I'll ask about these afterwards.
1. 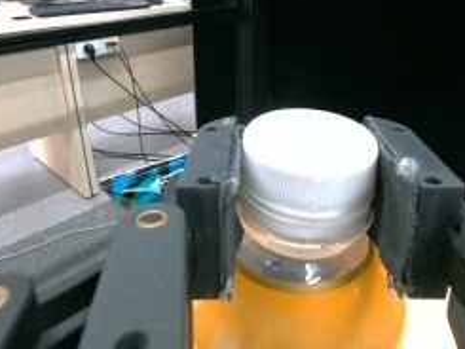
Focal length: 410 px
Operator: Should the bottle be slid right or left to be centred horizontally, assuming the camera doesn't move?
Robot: left
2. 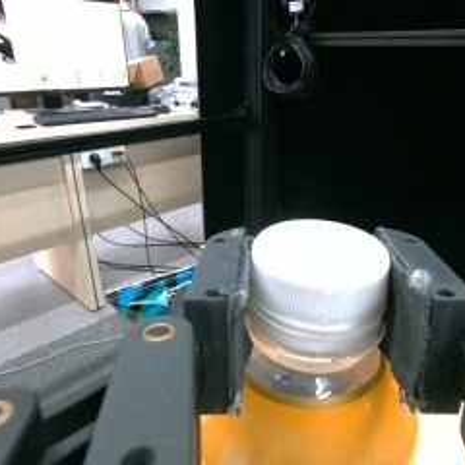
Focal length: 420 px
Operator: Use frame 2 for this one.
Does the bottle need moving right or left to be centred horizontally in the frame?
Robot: left
